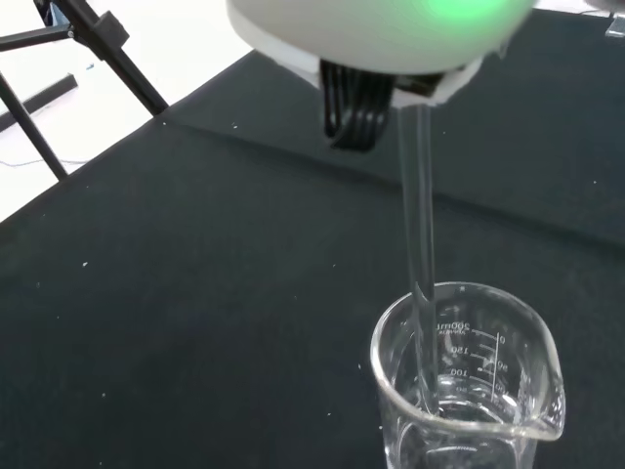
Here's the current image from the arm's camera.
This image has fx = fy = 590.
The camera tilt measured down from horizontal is 42°.
